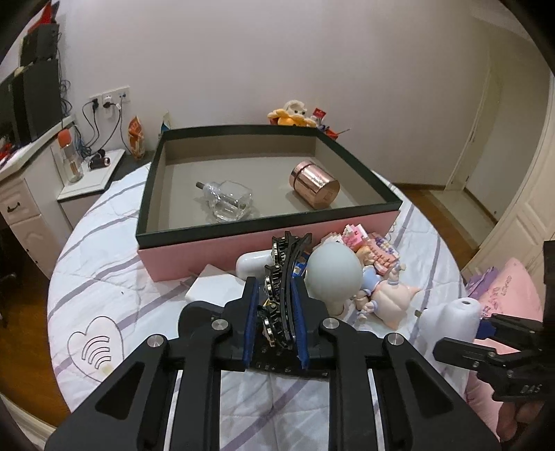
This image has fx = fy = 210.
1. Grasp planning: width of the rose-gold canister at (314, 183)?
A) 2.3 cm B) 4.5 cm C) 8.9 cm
B
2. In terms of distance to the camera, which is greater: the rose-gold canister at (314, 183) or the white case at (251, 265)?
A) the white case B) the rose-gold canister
B
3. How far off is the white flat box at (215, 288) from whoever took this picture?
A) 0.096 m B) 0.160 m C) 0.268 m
B
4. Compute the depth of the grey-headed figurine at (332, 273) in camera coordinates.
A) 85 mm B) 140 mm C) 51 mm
B
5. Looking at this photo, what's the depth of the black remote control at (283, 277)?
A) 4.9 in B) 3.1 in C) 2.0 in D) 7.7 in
A
